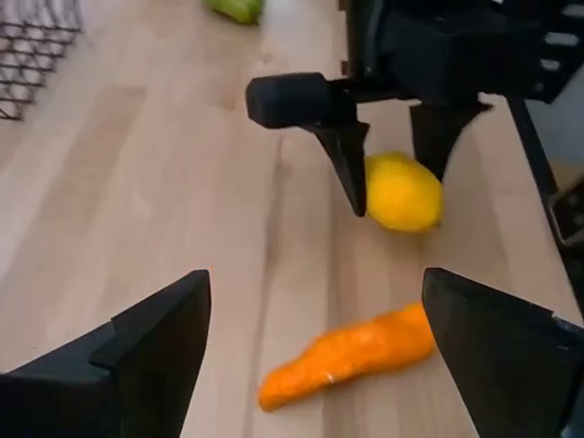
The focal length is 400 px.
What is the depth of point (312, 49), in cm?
46.1
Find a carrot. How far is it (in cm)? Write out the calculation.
Location: (376, 346)
Edges: (333, 331), (349, 379)
Size in the image = sqrt((349 - 333)^2 + (379 - 331)^2) = 51 px
True size ≈ 2.8 cm
Depth = focal length * true size / size in the image = 400 * 2.8 / 51 = 22.0 cm
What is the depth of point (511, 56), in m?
0.185
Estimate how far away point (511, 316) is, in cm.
7.3
